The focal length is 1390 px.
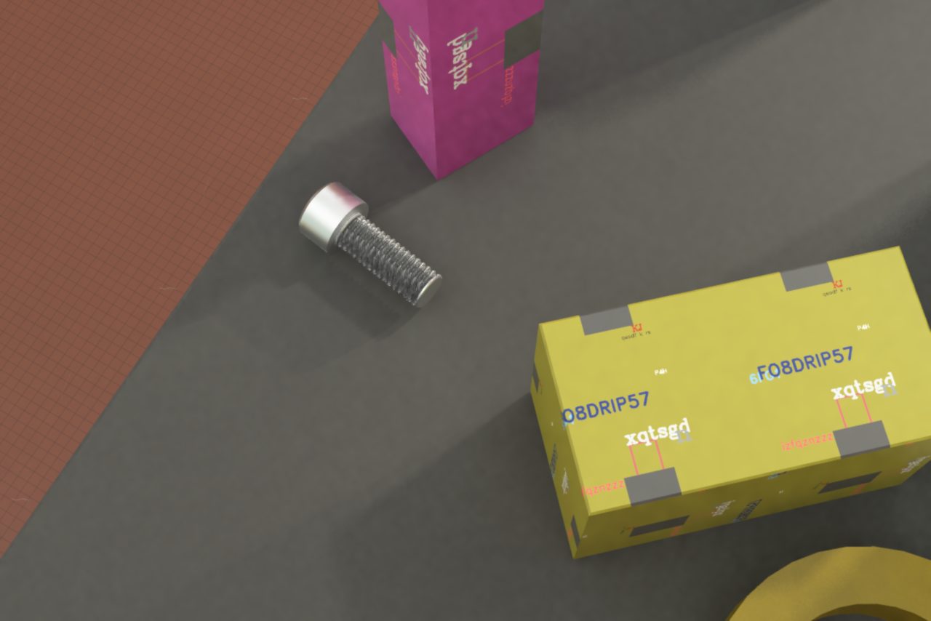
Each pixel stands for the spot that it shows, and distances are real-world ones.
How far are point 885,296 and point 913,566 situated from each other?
0.097m

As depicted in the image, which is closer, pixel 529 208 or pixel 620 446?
pixel 620 446

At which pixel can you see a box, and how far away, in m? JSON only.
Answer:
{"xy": [734, 401], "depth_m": 0.452}

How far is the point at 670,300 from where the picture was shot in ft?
1.522

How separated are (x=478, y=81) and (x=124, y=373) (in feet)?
2.651

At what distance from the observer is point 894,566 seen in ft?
1.590

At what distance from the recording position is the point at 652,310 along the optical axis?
0.463 meters

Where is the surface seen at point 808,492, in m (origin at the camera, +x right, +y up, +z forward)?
(0.121, -0.064, 0.490)

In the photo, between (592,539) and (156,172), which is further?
(156,172)

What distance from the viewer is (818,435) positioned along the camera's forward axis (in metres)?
0.447

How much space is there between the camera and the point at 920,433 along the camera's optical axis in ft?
1.468

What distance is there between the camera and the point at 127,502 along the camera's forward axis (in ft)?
1.702

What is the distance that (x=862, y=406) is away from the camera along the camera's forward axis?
45.1 cm

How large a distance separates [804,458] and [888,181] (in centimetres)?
16.7

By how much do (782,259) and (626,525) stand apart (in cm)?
14.3

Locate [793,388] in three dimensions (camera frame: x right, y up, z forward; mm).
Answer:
(107, -25, 453)

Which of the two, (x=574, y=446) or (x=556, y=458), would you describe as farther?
(x=556, y=458)

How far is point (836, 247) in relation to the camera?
55.3 cm
